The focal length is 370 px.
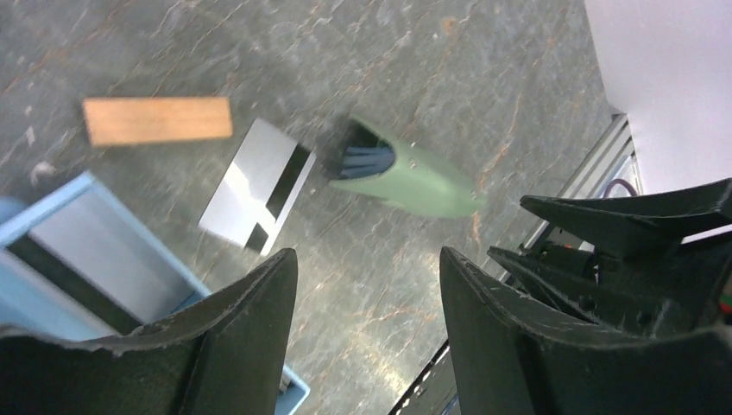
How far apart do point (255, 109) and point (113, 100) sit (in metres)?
0.084

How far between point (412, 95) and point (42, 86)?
258mm

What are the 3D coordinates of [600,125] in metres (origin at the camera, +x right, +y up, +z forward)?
(0.337, 0.122, 0.547)

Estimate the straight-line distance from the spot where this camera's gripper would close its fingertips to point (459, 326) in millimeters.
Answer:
48

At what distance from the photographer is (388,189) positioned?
10.42 inches

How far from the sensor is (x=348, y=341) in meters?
0.325

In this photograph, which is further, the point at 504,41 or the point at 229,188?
the point at 504,41

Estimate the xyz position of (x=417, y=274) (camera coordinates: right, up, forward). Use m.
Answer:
(0.044, -0.064, 0.364)

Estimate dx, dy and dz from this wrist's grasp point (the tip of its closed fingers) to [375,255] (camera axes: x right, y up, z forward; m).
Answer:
(0.005, -0.023, 0.183)

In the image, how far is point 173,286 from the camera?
0.239 metres

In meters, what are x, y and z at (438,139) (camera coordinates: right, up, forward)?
(0.064, 0.067, 0.362)

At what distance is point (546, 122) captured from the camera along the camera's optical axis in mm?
467

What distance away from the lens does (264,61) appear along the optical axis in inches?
10.25

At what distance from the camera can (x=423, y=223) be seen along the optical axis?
0.362 meters

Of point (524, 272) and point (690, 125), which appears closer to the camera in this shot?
point (524, 272)

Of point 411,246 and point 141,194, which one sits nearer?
point 141,194

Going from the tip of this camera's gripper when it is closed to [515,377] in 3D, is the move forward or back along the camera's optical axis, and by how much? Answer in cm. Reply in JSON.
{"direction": "back", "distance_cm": 7.9}

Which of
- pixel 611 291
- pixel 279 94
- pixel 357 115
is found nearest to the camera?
pixel 611 291

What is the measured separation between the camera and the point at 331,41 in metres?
0.288

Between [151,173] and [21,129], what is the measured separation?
6.2 cm

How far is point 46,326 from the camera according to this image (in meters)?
0.206

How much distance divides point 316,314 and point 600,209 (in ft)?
0.712

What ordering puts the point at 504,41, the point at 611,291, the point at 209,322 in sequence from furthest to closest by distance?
the point at 504,41, the point at 611,291, the point at 209,322

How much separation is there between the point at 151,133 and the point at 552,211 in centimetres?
25.7

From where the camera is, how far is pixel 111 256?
0.720 feet

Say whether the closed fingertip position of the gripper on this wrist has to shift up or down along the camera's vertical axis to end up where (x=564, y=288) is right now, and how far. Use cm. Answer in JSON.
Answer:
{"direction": "down", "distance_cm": 2.8}

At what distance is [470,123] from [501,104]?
5.7 centimetres
